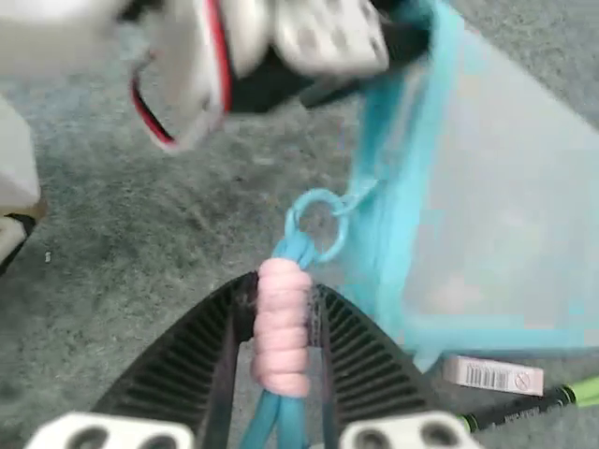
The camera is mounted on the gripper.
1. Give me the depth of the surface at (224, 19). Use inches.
3.4 inches
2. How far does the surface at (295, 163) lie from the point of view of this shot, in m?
0.252 meters
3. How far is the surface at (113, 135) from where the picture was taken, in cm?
23.1 centimeters
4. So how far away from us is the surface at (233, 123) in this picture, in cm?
24.8 centimeters
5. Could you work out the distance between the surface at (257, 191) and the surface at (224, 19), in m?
0.159 meters
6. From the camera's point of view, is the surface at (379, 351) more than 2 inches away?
Yes
